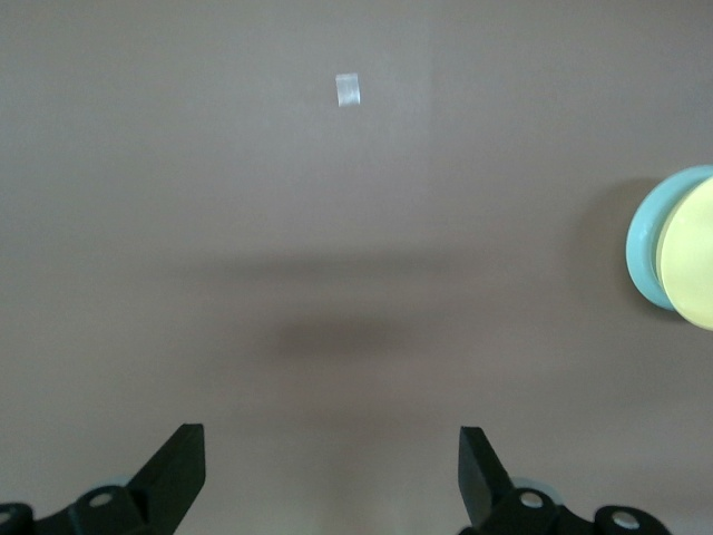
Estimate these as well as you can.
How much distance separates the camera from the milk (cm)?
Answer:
No milk in this image.
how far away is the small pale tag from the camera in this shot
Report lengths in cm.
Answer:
47.0 centimetres.
